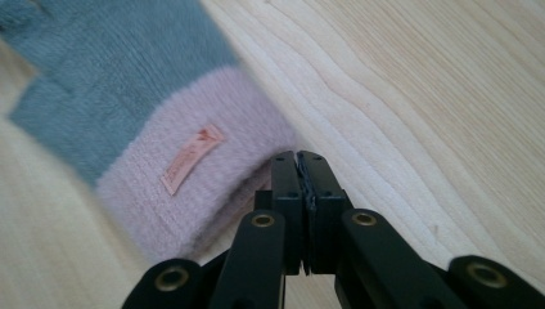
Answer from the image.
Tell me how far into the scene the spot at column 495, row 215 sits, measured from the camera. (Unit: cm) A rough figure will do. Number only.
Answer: 15
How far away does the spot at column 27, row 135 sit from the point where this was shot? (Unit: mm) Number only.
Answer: 149
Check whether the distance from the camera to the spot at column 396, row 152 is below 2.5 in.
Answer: No
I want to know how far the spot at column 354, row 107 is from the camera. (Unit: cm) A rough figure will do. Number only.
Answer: 16
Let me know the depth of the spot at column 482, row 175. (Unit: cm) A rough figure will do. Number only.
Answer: 15
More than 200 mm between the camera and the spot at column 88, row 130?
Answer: No
